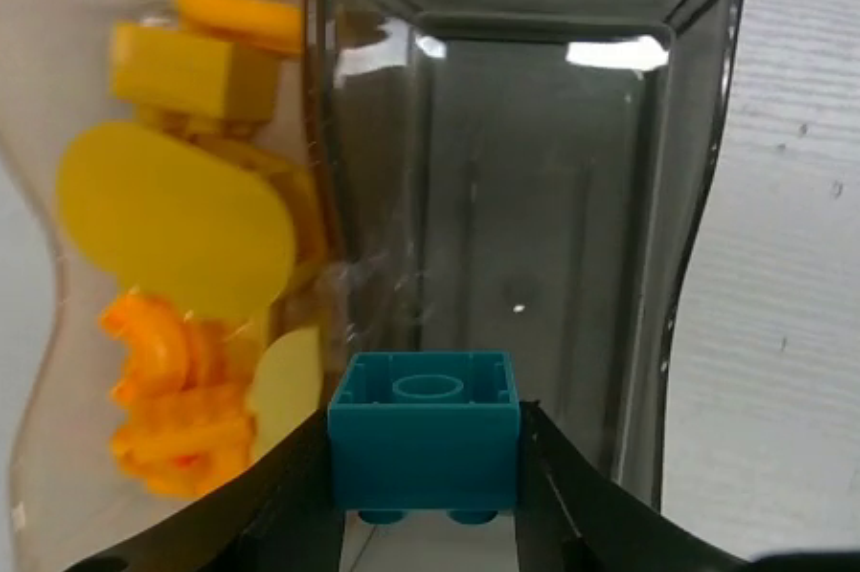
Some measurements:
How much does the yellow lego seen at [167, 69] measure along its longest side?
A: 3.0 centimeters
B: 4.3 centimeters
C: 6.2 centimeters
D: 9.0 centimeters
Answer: B
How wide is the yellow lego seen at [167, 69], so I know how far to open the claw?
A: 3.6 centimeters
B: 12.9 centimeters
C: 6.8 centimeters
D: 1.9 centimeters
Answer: D
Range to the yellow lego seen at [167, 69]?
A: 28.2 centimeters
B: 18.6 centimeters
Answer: B
